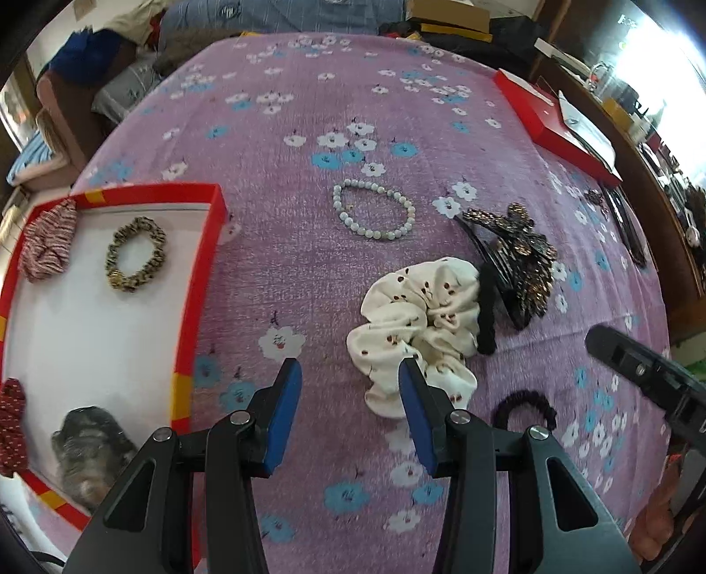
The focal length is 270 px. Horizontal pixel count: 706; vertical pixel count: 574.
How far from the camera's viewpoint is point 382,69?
0.991 feet

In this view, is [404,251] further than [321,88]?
No

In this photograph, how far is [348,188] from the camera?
8.01 inches

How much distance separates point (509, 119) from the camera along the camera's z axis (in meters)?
0.30

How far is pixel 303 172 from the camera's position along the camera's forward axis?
0.20 metres

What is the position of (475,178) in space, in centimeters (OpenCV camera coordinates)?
(12.3, -11.5, 23.1)

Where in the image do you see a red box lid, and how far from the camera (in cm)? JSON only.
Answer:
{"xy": [552, 124], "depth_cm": 27.0}

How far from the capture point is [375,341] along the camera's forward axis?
0.14 meters

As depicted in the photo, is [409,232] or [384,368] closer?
[384,368]

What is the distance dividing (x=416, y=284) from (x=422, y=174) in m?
0.13

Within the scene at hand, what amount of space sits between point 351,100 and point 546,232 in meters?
0.26

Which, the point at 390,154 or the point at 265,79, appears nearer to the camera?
the point at 390,154

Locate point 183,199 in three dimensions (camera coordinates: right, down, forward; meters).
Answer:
(-0.126, -0.072, 0.167)

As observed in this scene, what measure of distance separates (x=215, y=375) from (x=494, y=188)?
28.7 cm

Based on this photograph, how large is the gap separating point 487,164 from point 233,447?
1.035ft

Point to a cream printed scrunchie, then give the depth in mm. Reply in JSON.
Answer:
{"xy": [419, 318], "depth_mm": 147}

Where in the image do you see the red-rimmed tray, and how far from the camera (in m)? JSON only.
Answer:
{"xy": [198, 283], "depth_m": 0.144}

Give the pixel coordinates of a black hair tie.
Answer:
[525, 409]

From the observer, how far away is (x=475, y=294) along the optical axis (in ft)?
0.47

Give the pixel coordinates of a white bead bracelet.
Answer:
[375, 210]

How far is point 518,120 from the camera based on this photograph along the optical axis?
30.7 centimetres

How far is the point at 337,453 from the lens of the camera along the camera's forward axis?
0.450 ft
